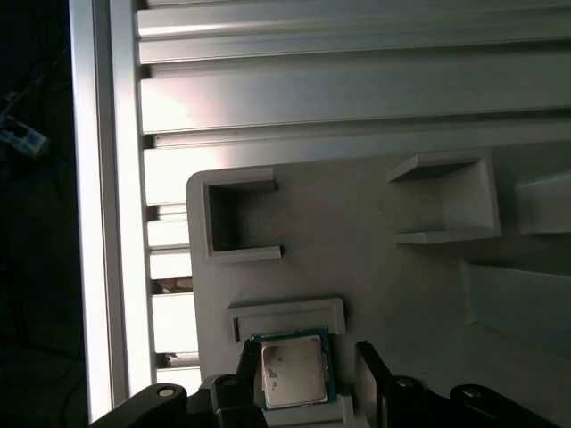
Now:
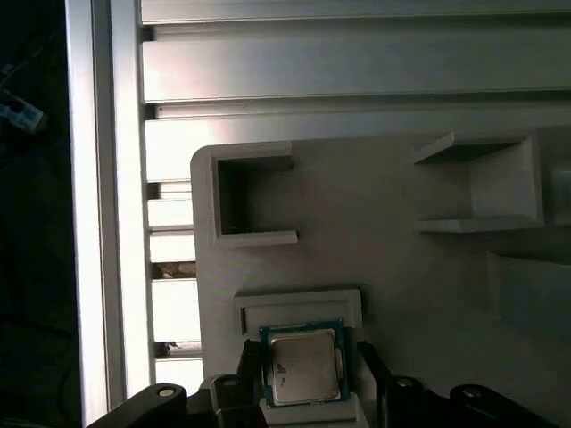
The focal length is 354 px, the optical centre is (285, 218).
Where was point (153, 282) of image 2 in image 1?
[154, 297]
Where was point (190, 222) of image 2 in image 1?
[186, 241]
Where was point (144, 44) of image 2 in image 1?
[143, 81]
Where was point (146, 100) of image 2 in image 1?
[145, 131]
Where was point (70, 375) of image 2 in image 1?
[73, 396]
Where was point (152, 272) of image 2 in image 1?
[152, 288]
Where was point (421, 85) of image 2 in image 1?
[394, 110]
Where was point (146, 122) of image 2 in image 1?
[145, 151]
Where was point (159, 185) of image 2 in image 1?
[158, 207]
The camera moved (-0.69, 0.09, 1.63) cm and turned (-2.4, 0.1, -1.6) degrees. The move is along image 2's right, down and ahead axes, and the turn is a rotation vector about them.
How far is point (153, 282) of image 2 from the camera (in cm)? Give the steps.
Same point in image 1: (154, 297)
Lens distortion: small
Without the rotation = (154, 297) rotated by (2.4, -0.1, 1.6) degrees = (152, 278)
Parallax in y = 278 − 282 = -4 px, too small to triangulate
Depth ≈ 17.6 cm
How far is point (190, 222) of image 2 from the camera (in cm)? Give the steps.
Same point in image 1: (186, 241)
Lens distortion: small
Without the rotation = (186, 241) rotated by (2.4, -0.1, 1.6) degrees = (185, 223)
Parallax in x = 185 − 190 = -5 px, too small to triangulate
Depth ≈ 17.6 cm
